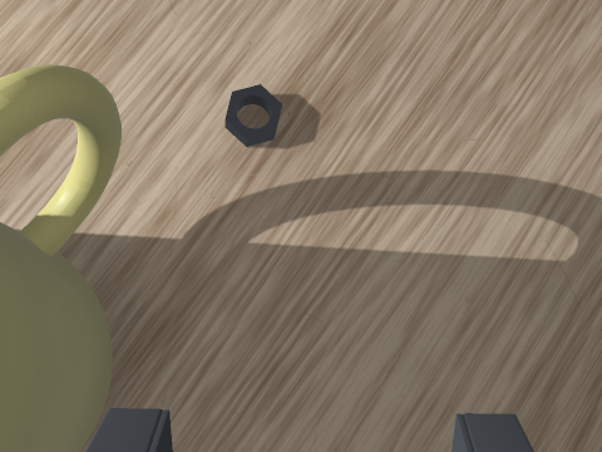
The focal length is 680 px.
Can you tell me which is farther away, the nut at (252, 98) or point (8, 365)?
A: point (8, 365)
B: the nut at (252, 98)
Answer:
B
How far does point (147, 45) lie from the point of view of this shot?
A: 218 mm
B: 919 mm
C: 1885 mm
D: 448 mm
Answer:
A
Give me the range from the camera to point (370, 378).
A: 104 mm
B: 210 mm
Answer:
B
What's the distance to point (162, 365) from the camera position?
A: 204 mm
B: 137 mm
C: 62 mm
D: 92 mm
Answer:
A
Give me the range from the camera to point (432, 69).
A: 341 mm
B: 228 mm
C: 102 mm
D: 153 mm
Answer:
B
